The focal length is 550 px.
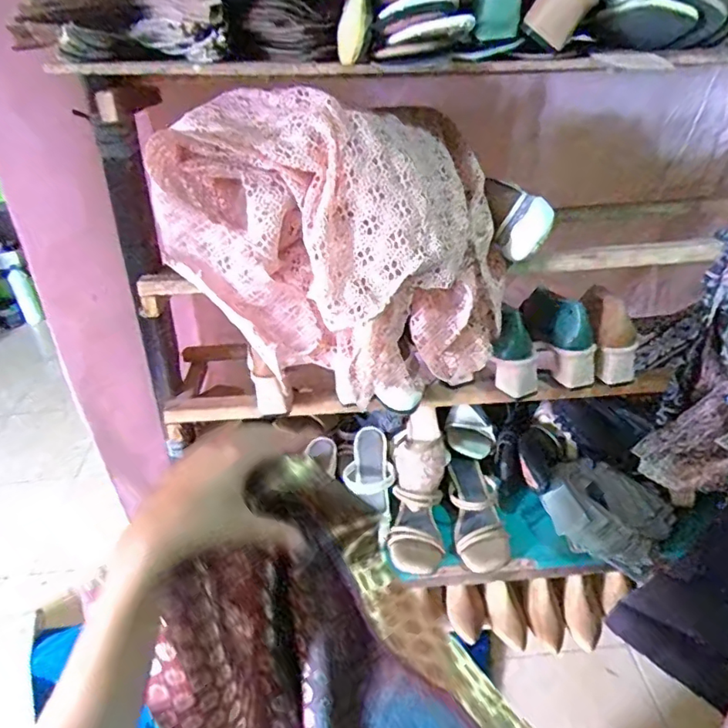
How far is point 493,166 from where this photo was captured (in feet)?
3.557

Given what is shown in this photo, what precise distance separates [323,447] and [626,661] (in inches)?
35.25

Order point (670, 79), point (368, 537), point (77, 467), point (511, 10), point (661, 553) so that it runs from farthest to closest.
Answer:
point (77, 467) > point (670, 79) > point (661, 553) > point (511, 10) > point (368, 537)

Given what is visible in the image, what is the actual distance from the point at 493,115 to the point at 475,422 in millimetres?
560

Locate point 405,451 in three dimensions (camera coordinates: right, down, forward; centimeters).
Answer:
(6.8, 14.5, 90.5)

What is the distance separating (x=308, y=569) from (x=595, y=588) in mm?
900

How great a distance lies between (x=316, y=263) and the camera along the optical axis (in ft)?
1.896

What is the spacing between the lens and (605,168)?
1.129 m

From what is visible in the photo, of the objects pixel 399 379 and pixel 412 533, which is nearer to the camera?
pixel 399 379

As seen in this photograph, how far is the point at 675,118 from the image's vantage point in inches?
41.80

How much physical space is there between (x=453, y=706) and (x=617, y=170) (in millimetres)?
1057

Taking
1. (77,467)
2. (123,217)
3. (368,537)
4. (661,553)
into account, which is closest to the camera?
(368,537)

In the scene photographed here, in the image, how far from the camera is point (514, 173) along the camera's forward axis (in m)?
1.104

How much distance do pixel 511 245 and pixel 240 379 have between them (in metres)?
0.567

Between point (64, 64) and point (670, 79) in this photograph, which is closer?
point (64, 64)

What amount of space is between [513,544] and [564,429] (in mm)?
222

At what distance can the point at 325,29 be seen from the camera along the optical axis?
59.1 cm

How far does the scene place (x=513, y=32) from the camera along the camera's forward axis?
57.1 cm

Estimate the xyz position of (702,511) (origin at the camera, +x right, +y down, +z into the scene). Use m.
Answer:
(0.532, 0.232, 0.859)

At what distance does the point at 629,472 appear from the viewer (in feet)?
2.955

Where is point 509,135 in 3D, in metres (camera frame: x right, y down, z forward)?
(0.276, -0.433, 1.036)

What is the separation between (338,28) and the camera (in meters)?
0.583

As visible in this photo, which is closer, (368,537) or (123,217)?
(368,537)
